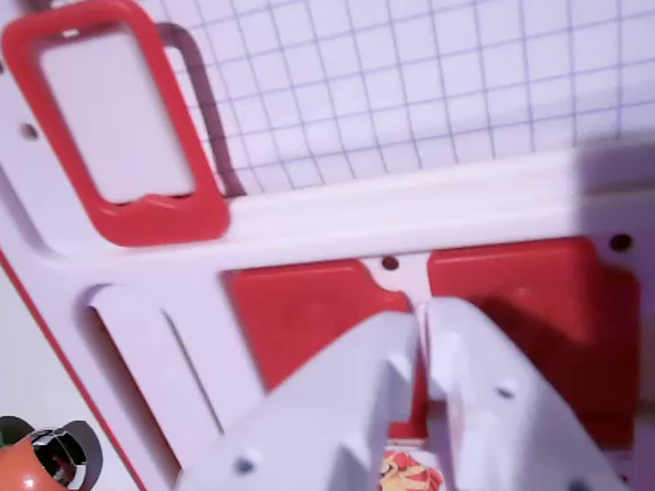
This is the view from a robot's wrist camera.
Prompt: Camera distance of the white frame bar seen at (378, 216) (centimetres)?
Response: 7.3

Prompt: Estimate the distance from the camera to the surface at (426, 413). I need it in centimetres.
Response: 8.9

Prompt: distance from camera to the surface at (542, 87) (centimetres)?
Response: 6.3

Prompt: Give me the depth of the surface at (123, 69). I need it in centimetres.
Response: 7.5

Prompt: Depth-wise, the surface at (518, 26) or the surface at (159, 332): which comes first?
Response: surface at (518, 26)

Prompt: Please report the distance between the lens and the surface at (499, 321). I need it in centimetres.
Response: 7.7

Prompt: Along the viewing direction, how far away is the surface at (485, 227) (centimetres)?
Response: 6.9

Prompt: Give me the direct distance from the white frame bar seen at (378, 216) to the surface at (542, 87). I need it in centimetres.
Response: 2.6

